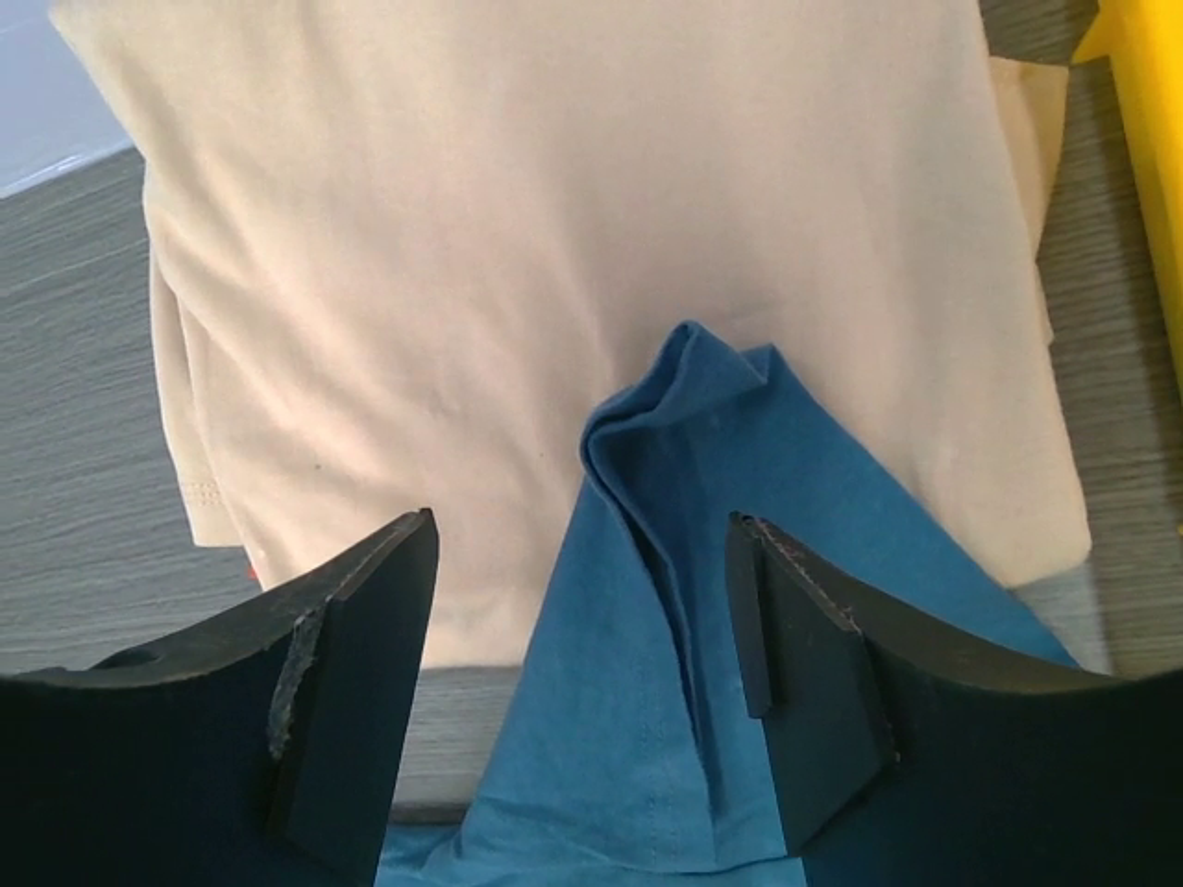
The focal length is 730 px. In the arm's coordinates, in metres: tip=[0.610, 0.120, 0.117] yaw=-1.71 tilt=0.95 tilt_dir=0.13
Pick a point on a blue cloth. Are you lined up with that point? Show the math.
Blue cloth: at (625, 777)
Where the gripper would land if lowered vertically: (621, 520)
Error right in the image ≈ -0.008 m
Error up in the image ≈ -0.076 m
Image right, in the arm's axes = (cos(yaw), sin(yaw)) = (cos(-1.71), sin(-1.71)) = (-0.139, -0.990)
Image up, in the arm's axes = (-sin(yaw), cos(yaw)) = (0.990, -0.139)
Move = error right × image right + error up × image up = -0.008 × (-0.139, -0.990) + (-0.076) × (0.990, -0.139) = (-0.074, 0.018) m
Goal = tip + move = (0.610, 0.120) + (-0.074, 0.018) = (0.536, 0.138) m
Length of the move = √((-0.074)² + 0.018²) = 0.076 m
Lined up (within 0.02 m)? 0.076 ≥ 0.02, so no
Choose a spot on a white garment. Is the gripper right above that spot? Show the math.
White garment: at (437, 220)
Where the gripper would land if lowered vertically: (621, 520)
Error right in the image ≈ -0.058 m
Error up in the image ≈ 0.082 m
Image right, in the arm's axes = (cos(yaw), sin(yaw)) = (cos(-1.71), sin(-1.71)) = (-0.139, -0.990)
Image up, in the arm's axes = (-sin(yaw), cos(yaw)) = (0.990, -0.139)
Move = error right × image right + error up × image up = -0.058 × (-0.139, -0.990) + 0.082 × (0.990, -0.139) = (0.089, 0.046) m
Goal = tip + move = (0.610, 0.120) + (0.089, 0.046) = (0.699, 0.166) m
Length of the move = √(0.089² + 0.046²) = 0.100 m
Lined up (within 0.02 m)? 0.100 ≥ 0.02, so no
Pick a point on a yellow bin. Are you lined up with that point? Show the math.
Yellow bin: at (1135, 32)
Where the gripper would land if lowered vertically: (621, 520)
Error right in the image ≈ 0.113 m
Error up in the image ≈ 0.110 m
Image right, in the arm's axes = (cos(yaw), sin(yaw)) = (cos(-1.71), sin(-1.71)) = (-0.139, -0.990)
Image up, in the arm's axes = (-sin(yaw), cos(yaw)) = (0.990, -0.139)
Move = error right × image right + error up × image up = 0.113 × (-0.139, -0.990) + 0.110 × (0.990, -0.139) = (0.093, -0.127) m
Goal = tip + move = (0.610, 0.120) + (0.093, -0.127) = (0.703, -0.007) m
Length of the move = √(0.093² + (-0.127)²) = 0.157 m
Lined up (within 0.02 m)? 0.157 ≥ 0.02, so no
